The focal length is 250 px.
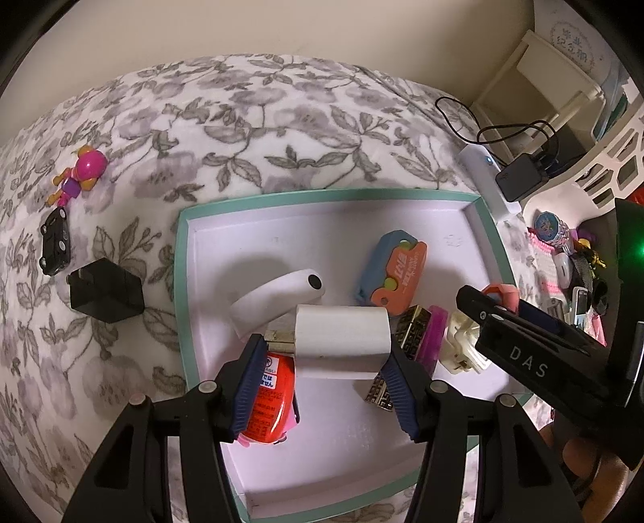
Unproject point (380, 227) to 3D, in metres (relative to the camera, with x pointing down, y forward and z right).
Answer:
(-0.044, 0.214, 0.053)

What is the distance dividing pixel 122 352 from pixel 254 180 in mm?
184

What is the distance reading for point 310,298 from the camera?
13.9cm

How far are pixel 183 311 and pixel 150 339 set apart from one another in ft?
0.155

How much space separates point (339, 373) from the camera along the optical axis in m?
0.108

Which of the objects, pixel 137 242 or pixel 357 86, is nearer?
pixel 137 242

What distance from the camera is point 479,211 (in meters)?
0.231

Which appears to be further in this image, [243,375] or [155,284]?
[155,284]

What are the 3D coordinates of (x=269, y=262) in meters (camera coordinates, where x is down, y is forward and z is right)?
(-0.011, 0.183, -0.038)

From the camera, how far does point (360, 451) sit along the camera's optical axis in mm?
154

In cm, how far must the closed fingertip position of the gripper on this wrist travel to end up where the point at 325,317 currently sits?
2.8

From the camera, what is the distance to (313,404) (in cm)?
15.9

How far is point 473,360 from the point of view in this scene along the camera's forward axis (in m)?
0.165

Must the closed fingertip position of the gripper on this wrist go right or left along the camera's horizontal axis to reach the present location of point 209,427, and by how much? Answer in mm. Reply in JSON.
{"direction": "left", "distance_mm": 33}

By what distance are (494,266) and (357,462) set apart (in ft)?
0.774

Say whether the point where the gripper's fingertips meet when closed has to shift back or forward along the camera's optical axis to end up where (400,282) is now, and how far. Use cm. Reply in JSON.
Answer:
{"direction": "forward", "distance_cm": 4.6}

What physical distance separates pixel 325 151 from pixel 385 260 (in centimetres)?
13.3

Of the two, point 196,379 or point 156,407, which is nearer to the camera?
point 156,407

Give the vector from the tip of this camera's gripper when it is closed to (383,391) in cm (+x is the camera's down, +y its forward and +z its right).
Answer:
(4.3, 2.1, 4.3)

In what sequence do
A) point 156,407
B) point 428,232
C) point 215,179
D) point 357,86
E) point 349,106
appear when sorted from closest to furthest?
point 156,407
point 215,179
point 428,232
point 349,106
point 357,86

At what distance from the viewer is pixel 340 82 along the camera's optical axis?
0.935 feet

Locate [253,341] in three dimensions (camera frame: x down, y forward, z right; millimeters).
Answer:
(30, 110, -32)

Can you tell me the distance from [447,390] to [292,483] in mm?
147

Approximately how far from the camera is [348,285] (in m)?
0.191

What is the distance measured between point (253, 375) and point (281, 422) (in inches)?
2.37

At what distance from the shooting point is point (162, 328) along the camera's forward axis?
153 millimetres

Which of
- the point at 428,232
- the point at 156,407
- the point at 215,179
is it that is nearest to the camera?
the point at 156,407
